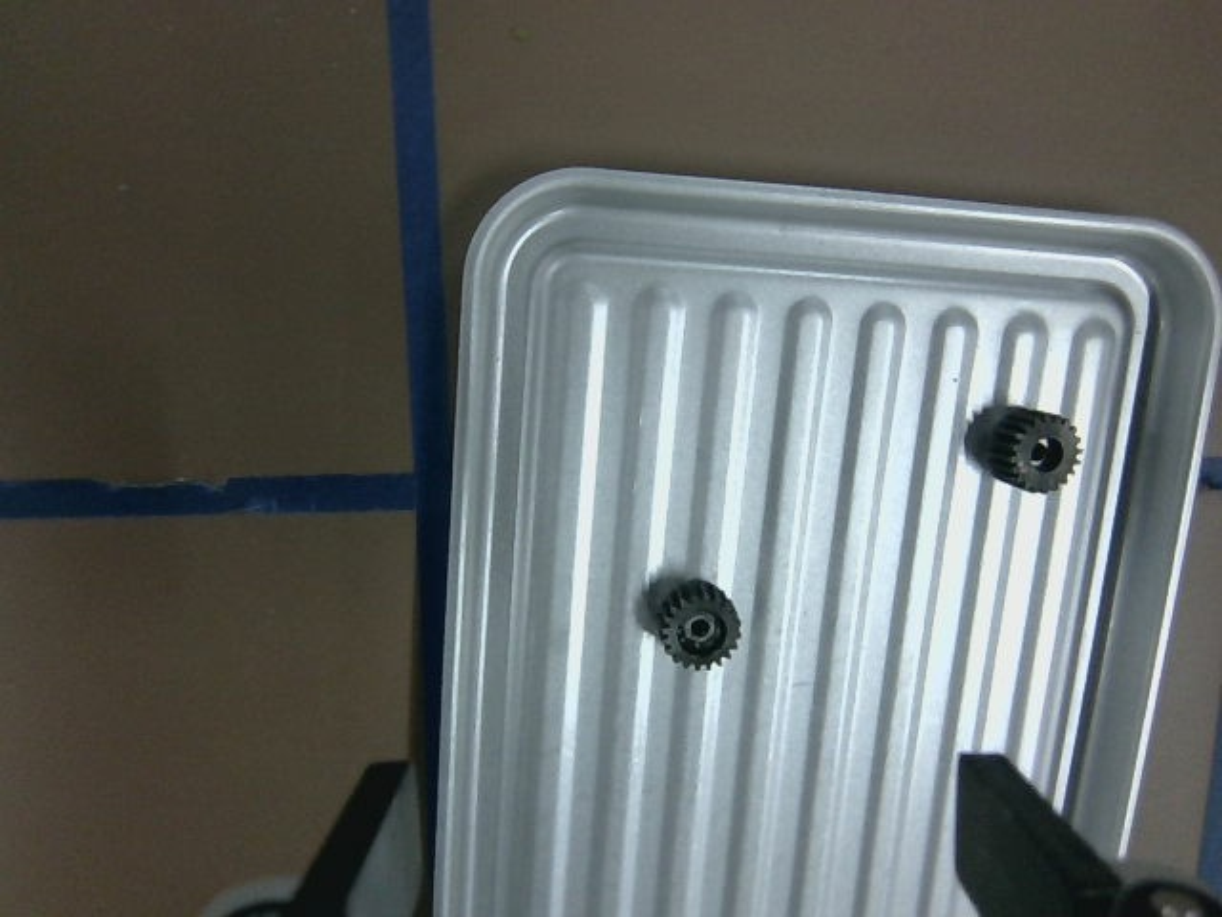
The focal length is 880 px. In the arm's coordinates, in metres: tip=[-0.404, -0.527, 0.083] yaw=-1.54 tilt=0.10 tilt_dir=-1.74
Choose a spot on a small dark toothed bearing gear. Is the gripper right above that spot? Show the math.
Small dark toothed bearing gear: at (697, 616)
Going straight down, the gripper lands at: (631, 641)
Error right in the image ≈ 0.016 m
Error up in the image ≈ 0.010 m
Image right, in the arm's axes = (cos(yaw), sin(yaw)) = (cos(-1.54), sin(-1.54)) = (0.031, -1.000)
Image up, in the arm's axes = (-sin(yaw), cos(yaw)) = (1.000, 0.031)
Move = error right × image right + error up × image up = 0.016 × (0.031, -1.000) + 0.010 × (1.000, 0.031) = (0.010, -0.016) m
Target = tip + move = (-0.404, -0.527) + (0.010, -0.016) = (-0.394, -0.543) m
Distance to move = √(0.010² + (-0.016)²) = 0.019 m
Lined up (within 0.02 m)? 0.019 < 0.02, so yes
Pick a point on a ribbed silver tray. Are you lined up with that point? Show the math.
Ribbed silver tray: at (728, 381)
Going straight down, the gripper lands at: (631, 641)
Error right in the image ≈ 0.025 m
Error up in the image ≈ 0.070 m
Image right, in the arm's axes = (cos(yaw), sin(yaw)) = (cos(-1.54), sin(-1.54)) = (0.031, -1.000)
Image up, in the arm's axes = (-sin(yaw), cos(yaw)) = (1.000, 0.031)
Move = error right × image right + error up × image up = 0.025 × (0.031, -1.000) + 0.070 × (1.000, 0.031) = (0.071, -0.023) m
Target = tip + move = (-0.404, -0.527) + (0.071, -0.023) = (-0.333, -0.550) m
Distance to move = √(0.071² + (-0.023)²) = 0.075 m
Lined up (within 0.02 m)? 0.075 ≥ 0.02, so no
